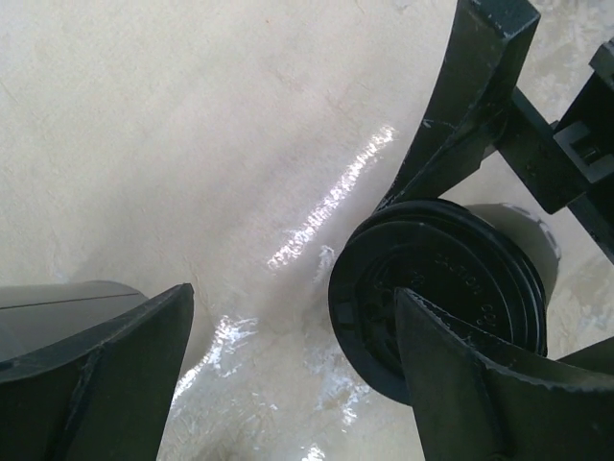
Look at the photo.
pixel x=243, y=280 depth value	10.8 inches
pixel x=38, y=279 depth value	10.6 inches
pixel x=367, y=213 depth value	11.1 inches
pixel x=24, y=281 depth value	10.6 inches
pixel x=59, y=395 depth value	2.7 inches
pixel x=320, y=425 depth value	10.4 inches
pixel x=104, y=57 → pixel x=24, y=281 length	7.1 inches
